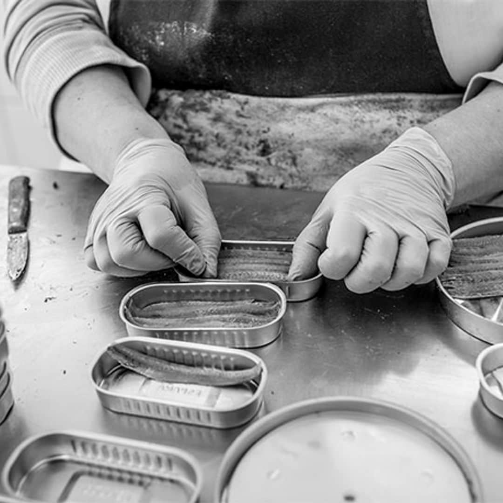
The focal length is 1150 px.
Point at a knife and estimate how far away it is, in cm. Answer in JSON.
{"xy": [18, 226], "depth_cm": 87.2}
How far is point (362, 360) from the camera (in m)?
0.717
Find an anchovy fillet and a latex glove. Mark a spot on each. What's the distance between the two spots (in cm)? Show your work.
Anchovy fillet: pixel (180, 369), depth ≈ 69.7 cm
Latex glove: pixel (382, 219), depth ≈ 73.9 cm
Offset across the image ≈ 15.7 cm
Depth offset = 73.9 − 69.7 = 4.2 cm
Straight-line distance = √(offset across the image² + depth offset²) = √(15.7² + 4.2²) = 16.3 cm
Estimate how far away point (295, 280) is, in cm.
76.7
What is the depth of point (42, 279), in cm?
81.5
